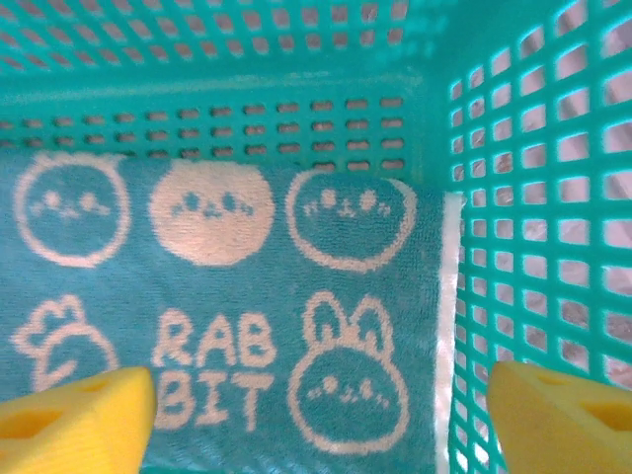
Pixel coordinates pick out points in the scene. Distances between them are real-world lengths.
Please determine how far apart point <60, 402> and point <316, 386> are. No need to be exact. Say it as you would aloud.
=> ten centimetres
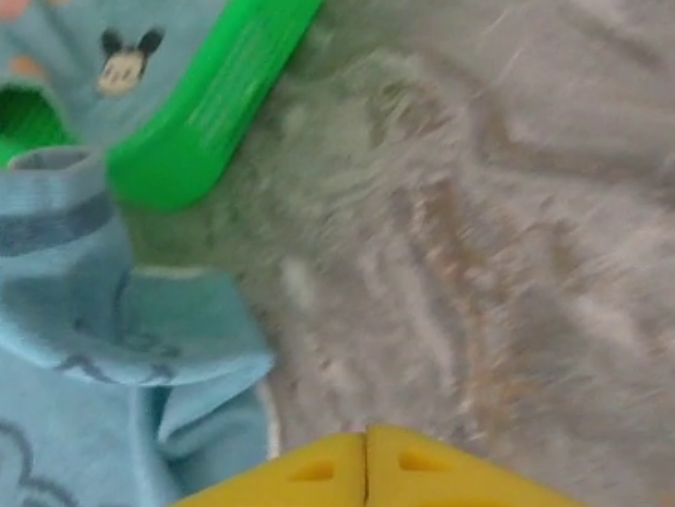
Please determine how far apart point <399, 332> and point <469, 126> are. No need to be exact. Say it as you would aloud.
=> twelve centimetres
